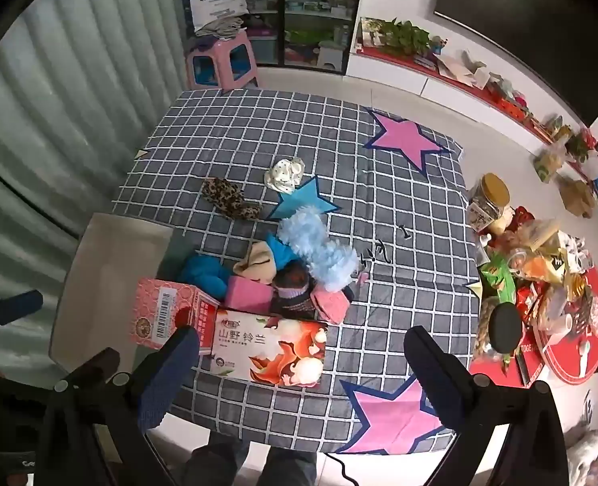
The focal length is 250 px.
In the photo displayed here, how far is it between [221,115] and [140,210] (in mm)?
313

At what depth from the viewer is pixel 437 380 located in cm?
7.3

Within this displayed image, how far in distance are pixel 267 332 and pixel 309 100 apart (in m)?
0.554

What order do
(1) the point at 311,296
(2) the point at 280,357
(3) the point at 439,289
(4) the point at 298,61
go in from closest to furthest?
(2) the point at 280,357
(1) the point at 311,296
(3) the point at 439,289
(4) the point at 298,61

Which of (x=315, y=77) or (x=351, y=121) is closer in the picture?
(x=351, y=121)

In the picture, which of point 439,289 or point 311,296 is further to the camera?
point 439,289

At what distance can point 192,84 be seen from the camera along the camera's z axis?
4.122ft

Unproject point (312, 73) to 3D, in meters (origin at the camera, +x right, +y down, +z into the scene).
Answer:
(0.093, -1.239, 1.490)

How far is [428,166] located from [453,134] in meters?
1.224

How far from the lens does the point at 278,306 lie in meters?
0.368

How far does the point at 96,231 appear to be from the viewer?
348mm

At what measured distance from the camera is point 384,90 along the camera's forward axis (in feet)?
4.730

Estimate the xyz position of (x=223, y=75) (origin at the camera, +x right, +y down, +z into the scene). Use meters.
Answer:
(-0.431, -0.972, 1.146)

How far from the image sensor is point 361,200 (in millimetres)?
470

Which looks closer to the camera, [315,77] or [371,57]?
[371,57]

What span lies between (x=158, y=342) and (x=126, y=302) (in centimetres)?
14.4

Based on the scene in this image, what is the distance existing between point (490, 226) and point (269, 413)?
0.758 m

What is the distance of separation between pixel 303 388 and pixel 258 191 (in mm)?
367

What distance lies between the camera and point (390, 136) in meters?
0.534

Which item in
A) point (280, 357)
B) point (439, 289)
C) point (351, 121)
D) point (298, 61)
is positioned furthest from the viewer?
point (298, 61)

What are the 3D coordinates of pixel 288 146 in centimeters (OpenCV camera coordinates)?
(-2.3, -21.5, 51.9)

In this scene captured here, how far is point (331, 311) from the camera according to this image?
1.161 ft

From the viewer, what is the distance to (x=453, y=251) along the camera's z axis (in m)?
0.431
